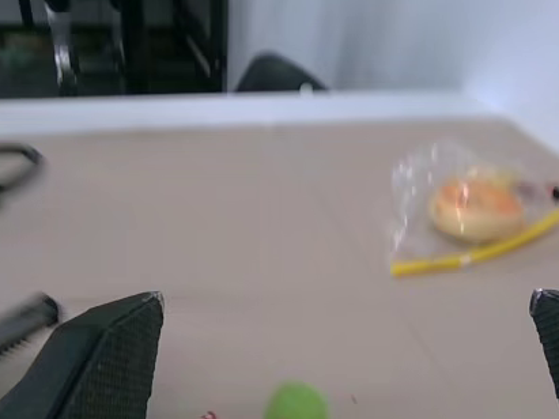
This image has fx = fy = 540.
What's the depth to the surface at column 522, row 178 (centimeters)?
60.3
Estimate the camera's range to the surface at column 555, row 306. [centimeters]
9.2
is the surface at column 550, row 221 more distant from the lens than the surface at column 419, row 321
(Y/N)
Y.
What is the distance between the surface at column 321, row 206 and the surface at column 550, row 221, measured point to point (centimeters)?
24.1
